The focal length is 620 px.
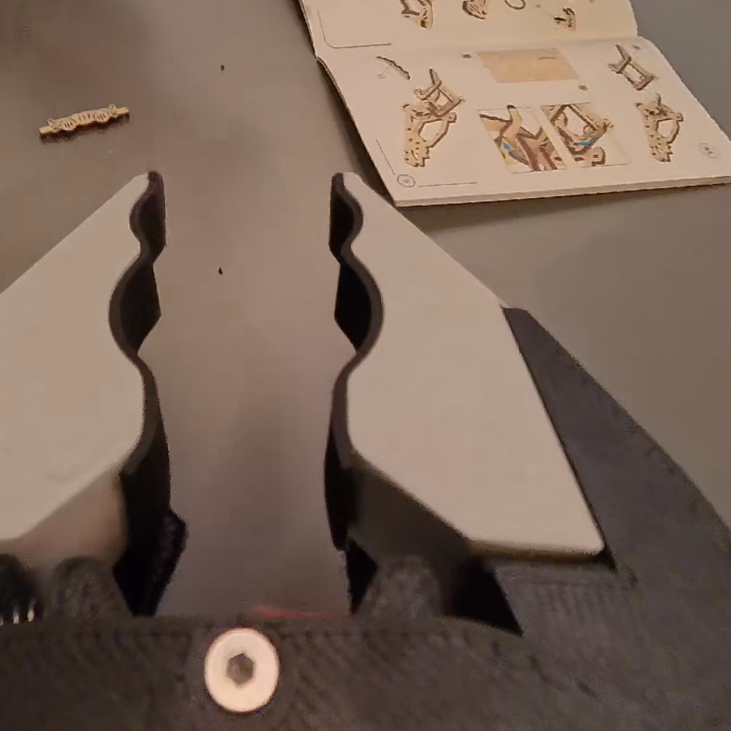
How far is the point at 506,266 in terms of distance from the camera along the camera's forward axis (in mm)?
227

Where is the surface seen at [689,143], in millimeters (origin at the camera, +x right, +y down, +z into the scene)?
(131, -95, 274)

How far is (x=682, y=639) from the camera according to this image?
2.66 inches

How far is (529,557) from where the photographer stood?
7.1 centimetres

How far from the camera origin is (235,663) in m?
0.06

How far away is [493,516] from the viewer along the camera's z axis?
7.3cm

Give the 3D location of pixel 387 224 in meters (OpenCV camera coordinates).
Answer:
(0.003, -0.026, 0.113)

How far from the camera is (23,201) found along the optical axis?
18.4cm

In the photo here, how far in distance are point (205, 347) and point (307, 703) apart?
0.462 ft

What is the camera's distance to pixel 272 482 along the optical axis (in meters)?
0.18

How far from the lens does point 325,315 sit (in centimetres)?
20.0

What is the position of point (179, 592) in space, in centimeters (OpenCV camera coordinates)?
(-4.7, 5.3, 16.0)

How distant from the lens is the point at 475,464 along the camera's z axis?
0.255 ft
